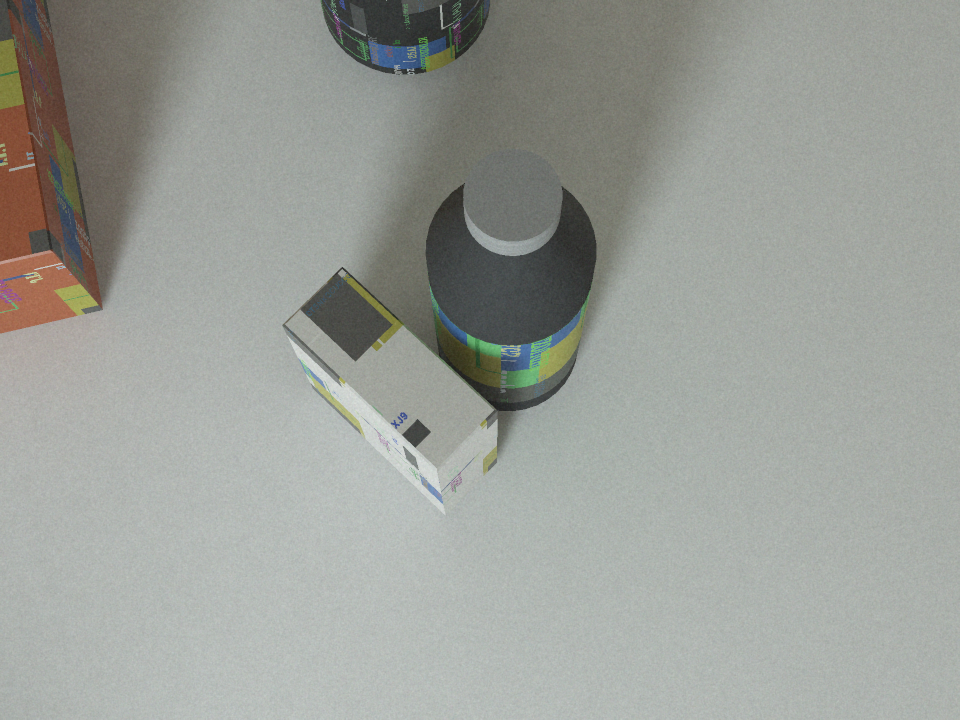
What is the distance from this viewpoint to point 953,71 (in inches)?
25.15

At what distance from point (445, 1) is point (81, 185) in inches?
6.86

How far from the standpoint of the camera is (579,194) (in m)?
0.626

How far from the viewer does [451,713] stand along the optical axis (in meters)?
0.571

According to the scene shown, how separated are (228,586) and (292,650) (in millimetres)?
36

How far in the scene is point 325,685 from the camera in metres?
0.574

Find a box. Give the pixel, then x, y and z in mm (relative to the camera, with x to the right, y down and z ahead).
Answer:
[394, 390], at (-29, 10, 508)

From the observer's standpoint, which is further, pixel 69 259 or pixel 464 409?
pixel 69 259

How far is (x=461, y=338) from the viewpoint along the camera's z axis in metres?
0.518

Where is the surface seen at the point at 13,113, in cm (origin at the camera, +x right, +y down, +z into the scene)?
(-17.4, -9.2, 55.8)

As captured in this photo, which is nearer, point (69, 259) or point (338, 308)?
point (338, 308)

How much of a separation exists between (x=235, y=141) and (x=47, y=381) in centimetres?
12.7

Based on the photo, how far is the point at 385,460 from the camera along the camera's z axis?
1.958ft

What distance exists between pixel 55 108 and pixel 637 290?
25.1 centimetres

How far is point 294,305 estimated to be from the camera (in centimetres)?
61.4

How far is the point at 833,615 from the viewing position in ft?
1.900

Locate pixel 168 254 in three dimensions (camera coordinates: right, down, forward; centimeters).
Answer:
(-13.0, -4.4, 62.0)

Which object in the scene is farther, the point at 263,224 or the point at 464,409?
the point at 263,224
